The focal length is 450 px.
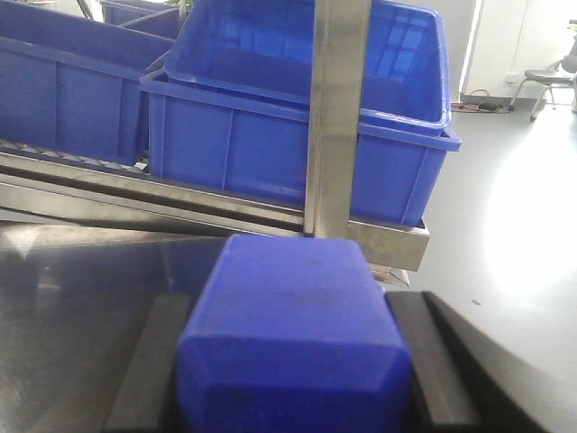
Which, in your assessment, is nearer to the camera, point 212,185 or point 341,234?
point 341,234

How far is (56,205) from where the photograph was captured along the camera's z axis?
2.121ft

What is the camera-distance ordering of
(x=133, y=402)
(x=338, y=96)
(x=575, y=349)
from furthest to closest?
1. (x=575, y=349)
2. (x=338, y=96)
3. (x=133, y=402)

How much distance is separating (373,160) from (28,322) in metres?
0.466

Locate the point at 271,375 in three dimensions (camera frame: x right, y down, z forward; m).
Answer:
(-0.003, 0.029, 0.075)

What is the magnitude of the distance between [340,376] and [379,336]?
0.010 m

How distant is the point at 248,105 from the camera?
2.035ft

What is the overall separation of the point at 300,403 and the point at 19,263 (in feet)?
1.903

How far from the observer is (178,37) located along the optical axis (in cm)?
65.8

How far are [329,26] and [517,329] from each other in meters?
1.394

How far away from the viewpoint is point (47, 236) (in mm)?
611

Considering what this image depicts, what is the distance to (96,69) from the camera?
2.193 feet

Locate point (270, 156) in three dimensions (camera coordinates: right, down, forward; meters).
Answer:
(-0.028, -0.067, 0.660)

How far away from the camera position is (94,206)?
0.648 metres

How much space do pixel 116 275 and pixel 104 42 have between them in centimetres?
56.6

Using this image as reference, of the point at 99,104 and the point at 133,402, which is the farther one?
the point at 99,104

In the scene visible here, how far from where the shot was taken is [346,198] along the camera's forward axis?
0.594 metres

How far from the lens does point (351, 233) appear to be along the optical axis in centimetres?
66.3

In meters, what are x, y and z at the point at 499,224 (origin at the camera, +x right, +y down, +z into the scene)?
(1.031, 0.110, 2.203)

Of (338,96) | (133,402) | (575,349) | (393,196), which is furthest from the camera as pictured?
(575,349)

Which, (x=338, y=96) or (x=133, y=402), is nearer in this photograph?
(x=133, y=402)

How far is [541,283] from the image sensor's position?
5.783ft

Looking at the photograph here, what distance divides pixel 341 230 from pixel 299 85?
0.368 meters
